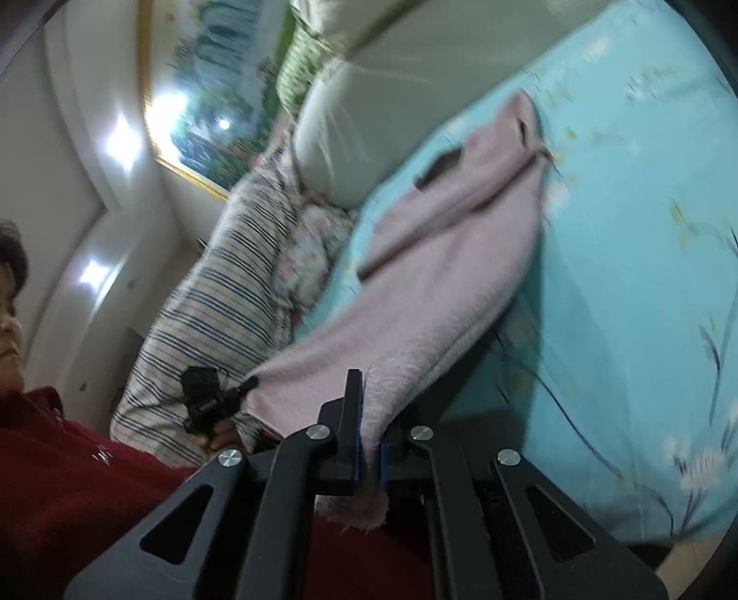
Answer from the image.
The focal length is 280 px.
I'd like the distance from the camera to the surface at column 180, row 442. Measure in mm. Roughly is fine. Return JSON.
Answer: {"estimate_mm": 562}
The surface at column 551, row 379 closer than the striped pillow seen at column 221, row 295? Return JSON.
Answer: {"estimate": true}
Judging by depth only, is the surface at column 427, row 160 nearer to the viewer than the surface at column 259, row 292? Return JSON.
Answer: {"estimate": true}
How much distance lies between the striped pillow seen at column 221, row 295 and the surface at column 180, row 442, point to point (mm)? Roughly is fine. Return JSON.
Answer: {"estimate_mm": 451}
Estimate the distance between the camera and the surface at column 211, row 145. Measure in mm. Roughly is fine. Return JSON.
Answer: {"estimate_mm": 1258}
How far off is the surface at column 176, row 421 from whoever took this picture (mm)? Roughly is fine. Return JSON.
Answer: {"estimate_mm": 585}
